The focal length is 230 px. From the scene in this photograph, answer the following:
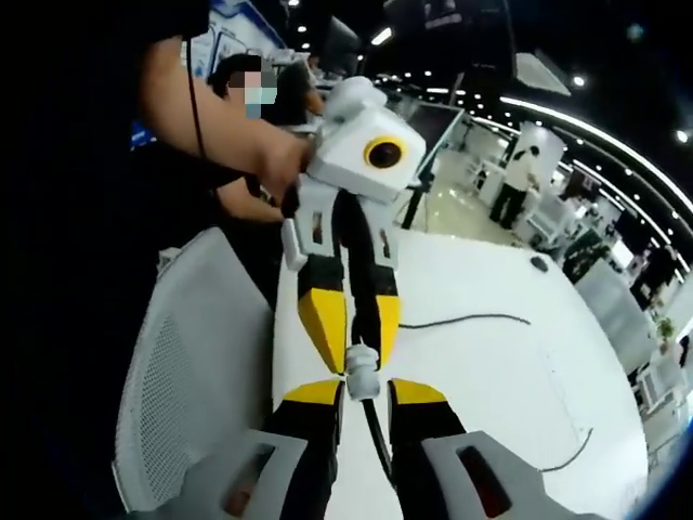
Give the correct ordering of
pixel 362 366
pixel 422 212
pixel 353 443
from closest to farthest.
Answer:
pixel 362 366 < pixel 353 443 < pixel 422 212

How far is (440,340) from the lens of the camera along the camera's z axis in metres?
0.39

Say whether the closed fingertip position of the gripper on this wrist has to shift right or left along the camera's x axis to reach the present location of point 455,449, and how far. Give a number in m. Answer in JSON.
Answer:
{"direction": "right", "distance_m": 0.023}

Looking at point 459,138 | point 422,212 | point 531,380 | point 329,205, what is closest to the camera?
point 329,205

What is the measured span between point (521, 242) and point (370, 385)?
362.4 centimetres

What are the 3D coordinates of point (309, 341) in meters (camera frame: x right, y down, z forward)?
(-0.073, 0.112, 0.337)

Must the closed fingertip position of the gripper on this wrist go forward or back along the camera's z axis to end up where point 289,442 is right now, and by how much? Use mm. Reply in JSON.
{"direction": "back", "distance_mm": 75}

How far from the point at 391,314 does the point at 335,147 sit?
0.11 meters

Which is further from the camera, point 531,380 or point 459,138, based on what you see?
point 459,138

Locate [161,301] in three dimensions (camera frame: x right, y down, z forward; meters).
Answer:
(-0.205, 0.034, 0.175)

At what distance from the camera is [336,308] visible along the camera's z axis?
127 mm

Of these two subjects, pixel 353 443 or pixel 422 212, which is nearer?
pixel 353 443

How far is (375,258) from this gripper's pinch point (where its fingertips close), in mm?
77

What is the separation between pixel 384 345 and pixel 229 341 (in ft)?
0.81

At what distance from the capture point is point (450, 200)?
3328mm

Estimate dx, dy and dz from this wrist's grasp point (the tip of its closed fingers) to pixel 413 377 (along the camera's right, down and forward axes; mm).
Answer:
(84, 107, 198)

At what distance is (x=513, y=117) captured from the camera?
359.7 centimetres

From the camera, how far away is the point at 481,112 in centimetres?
412.5

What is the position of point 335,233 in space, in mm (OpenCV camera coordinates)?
(-14, -24, 149)

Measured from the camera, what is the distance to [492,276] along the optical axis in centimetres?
58.6

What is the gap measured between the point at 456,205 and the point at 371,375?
3.62 metres

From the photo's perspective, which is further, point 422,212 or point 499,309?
point 422,212

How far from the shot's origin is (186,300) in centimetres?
21.2

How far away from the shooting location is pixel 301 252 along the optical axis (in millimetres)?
131

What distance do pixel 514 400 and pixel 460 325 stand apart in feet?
0.65

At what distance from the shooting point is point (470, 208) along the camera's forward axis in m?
3.30

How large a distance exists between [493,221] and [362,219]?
3.77 metres
